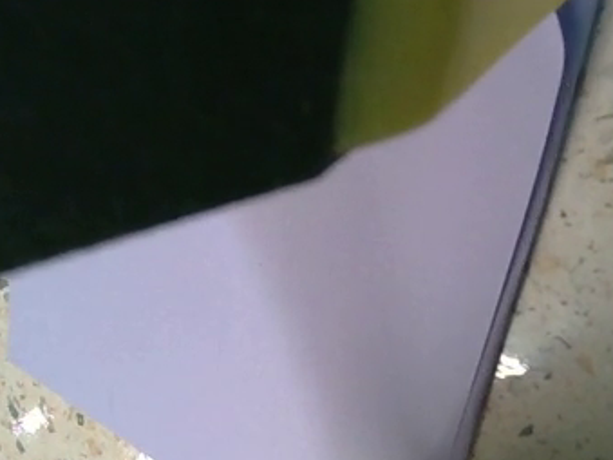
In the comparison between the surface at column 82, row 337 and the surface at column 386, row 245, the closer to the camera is the surface at column 386, row 245.
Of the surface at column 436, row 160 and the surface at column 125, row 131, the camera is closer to the surface at column 125, row 131.
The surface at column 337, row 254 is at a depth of 0.093 m.
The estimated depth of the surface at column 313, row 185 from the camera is 0.095 m.
